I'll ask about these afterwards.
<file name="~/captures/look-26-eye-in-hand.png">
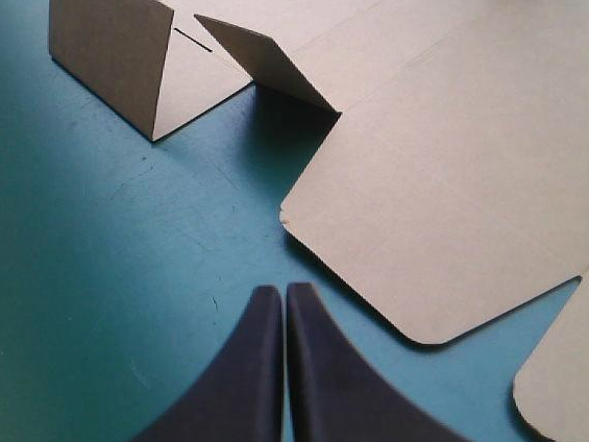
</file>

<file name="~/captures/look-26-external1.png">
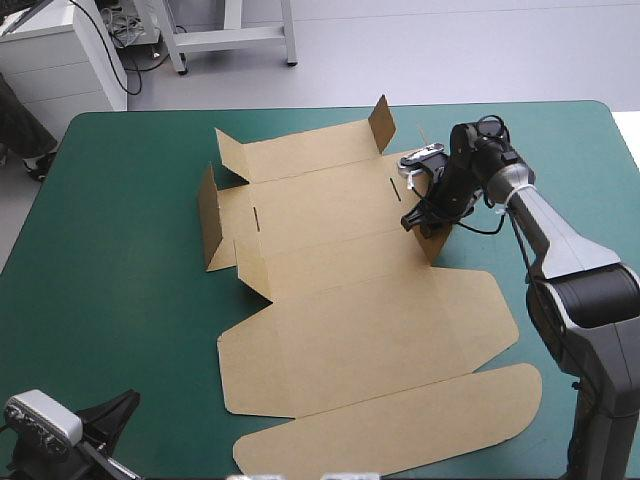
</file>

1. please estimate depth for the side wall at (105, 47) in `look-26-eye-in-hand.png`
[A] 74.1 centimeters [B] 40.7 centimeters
[B] 40.7 centimeters
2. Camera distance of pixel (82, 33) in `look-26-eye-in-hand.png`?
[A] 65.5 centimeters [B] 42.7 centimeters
[B] 42.7 centimeters
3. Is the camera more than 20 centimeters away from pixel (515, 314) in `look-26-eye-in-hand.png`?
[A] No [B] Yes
[B] Yes
